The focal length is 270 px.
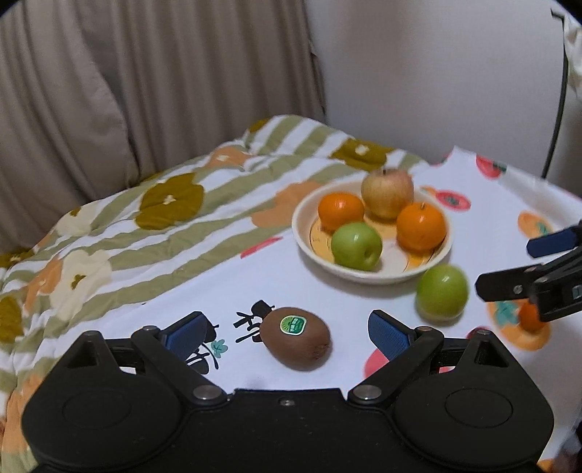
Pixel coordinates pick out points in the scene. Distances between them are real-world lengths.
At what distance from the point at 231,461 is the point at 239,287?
0.899 ft

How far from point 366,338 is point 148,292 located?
0.553 m

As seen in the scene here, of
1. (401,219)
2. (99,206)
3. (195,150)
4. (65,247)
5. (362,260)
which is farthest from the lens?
(195,150)

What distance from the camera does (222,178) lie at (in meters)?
0.826

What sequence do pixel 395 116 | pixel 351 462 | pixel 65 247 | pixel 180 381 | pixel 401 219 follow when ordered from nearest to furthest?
1. pixel 351 462
2. pixel 180 381
3. pixel 401 219
4. pixel 65 247
5. pixel 395 116

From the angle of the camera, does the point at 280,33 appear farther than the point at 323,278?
Yes

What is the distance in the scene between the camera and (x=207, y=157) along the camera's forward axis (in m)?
1.161

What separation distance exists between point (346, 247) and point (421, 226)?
0.091m

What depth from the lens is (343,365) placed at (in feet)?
0.723

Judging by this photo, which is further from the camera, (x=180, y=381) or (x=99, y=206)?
(x=99, y=206)

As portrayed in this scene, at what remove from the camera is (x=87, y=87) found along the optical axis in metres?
0.660

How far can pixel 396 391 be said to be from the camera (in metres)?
0.061

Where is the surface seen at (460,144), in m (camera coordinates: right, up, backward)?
(0.658, 0.410, -0.812)

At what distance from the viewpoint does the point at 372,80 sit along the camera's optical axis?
996mm

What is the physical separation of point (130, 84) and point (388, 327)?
1237 millimetres

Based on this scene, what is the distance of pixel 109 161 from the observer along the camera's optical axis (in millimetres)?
893

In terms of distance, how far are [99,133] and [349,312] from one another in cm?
110.0

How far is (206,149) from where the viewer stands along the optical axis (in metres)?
1.246

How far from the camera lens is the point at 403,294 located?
10.45 inches

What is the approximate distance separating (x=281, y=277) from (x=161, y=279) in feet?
1.454

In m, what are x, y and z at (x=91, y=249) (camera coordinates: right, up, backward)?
(-0.644, 0.010, -0.723)

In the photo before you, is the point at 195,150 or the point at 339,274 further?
the point at 195,150

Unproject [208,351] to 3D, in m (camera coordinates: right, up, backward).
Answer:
(-0.078, -0.098, -0.250)
